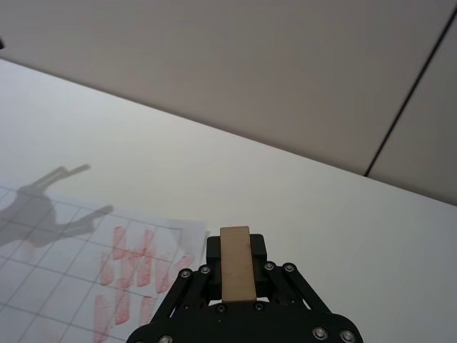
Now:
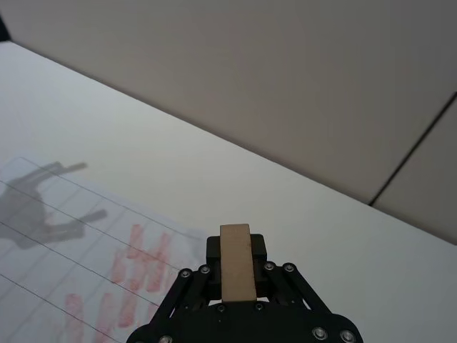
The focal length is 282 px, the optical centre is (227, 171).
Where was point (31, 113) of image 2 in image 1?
[34, 125]
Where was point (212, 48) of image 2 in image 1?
[197, 43]
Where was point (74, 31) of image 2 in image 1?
[67, 44]
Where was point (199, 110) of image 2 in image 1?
[192, 104]
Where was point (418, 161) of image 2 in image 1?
[406, 126]
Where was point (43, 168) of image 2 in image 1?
[50, 173]
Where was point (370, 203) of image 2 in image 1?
[365, 173]
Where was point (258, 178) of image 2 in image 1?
[254, 162]
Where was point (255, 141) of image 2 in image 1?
[249, 128]
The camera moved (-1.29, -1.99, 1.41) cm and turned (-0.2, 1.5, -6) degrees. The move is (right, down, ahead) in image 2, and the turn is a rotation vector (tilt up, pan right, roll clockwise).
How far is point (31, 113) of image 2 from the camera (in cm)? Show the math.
In image 1: (34, 125)
Lens distortion: small
Corrected for the turn = (34, 125) rotated by (0.2, -1.5, 6) degrees = (29, 102)
Disparity in y = 102 − 113 = -11 px
Pixels from centre = 102 − 171 = -69 px
Depth = (focal length × move down − pixels from centre × move ahead) / disparity = (282 × (-1.99) − (-69) × 1.41) / (-11) = (-561.18 − (-97.29)) / (-11) = -463.89 / (-11) = 42.2 cm
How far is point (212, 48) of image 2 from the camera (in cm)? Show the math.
In image 1: (197, 43)
Lens distortion: small
Corrected for the turn = (197, 43) rotated by (0.2, -1.5, 6) degrees = (203, 39)
Disparity in x = 203 − 212 = -9 px, too small to triangulate
Depth ≈ 36.0 cm
